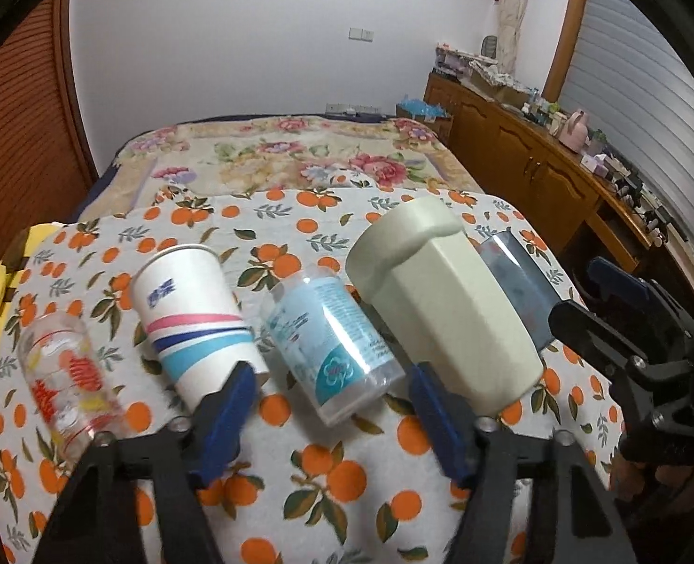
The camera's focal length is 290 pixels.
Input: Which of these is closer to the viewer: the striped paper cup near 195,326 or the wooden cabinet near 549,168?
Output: The striped paper cup
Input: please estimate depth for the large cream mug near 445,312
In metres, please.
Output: Approx. 0.153 metres
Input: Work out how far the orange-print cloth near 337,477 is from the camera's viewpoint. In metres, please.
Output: Approx. 0.145 metres
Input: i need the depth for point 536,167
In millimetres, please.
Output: Approx. 1162 millimetres
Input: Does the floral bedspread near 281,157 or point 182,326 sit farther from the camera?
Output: The floral bedspread near 281,157
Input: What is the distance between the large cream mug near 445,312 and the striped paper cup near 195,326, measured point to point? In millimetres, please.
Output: Approx. 133 millimetres
